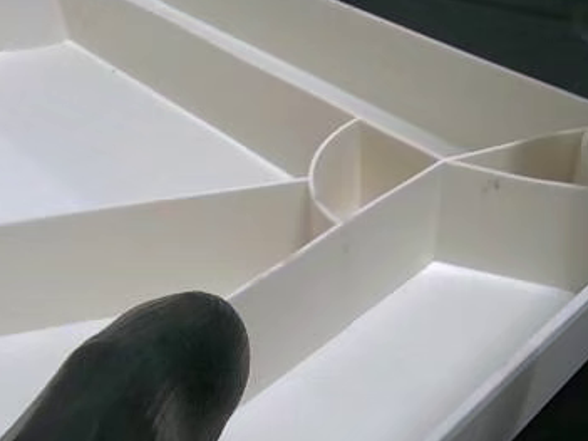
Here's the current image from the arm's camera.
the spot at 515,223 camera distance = 16.3 centimeters
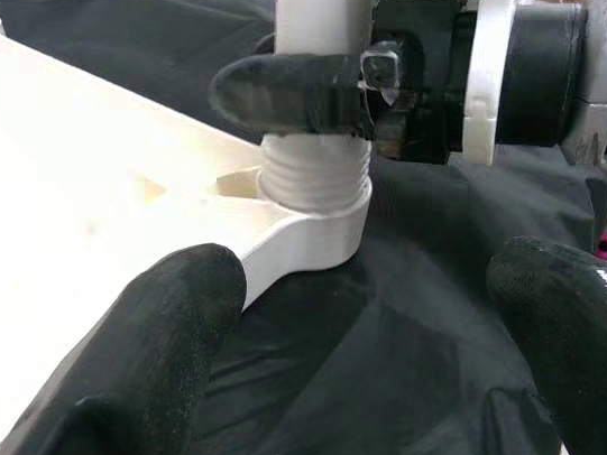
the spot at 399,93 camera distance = 13.9 centimeters
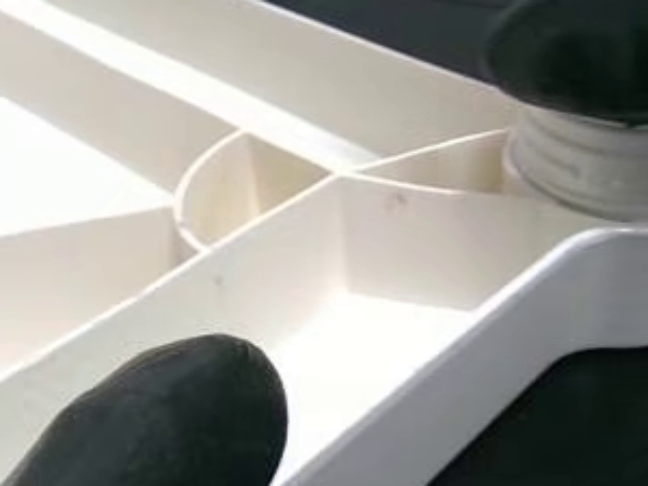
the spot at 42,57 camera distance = 24.3 centimeters
